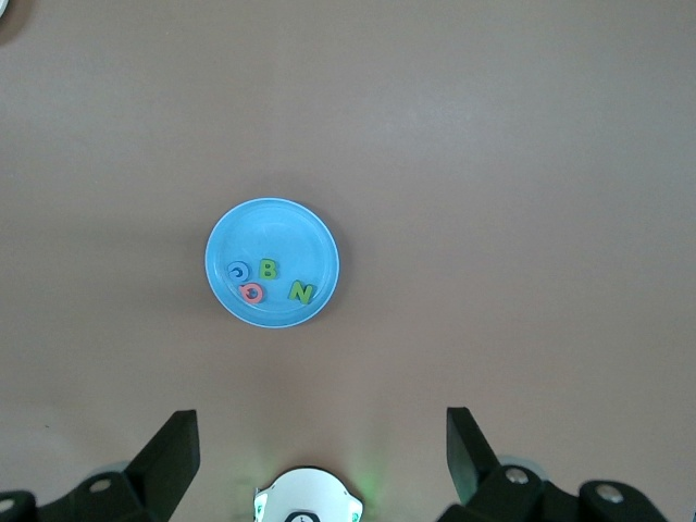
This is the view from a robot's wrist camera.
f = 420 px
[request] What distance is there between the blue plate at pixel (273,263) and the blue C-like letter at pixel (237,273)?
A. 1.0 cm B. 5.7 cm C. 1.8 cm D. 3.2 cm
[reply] B
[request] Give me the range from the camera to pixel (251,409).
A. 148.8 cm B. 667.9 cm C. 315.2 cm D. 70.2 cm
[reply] D
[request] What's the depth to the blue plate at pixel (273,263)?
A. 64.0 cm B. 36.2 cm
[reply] A
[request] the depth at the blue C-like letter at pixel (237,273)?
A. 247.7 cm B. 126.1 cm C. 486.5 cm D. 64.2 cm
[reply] D
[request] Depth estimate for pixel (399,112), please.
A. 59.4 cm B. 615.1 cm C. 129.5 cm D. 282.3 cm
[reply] A
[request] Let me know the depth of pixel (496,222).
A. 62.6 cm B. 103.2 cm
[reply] A
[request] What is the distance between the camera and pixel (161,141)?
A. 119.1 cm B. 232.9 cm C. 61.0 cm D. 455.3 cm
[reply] C
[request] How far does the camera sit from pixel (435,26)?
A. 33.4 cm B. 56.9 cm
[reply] B
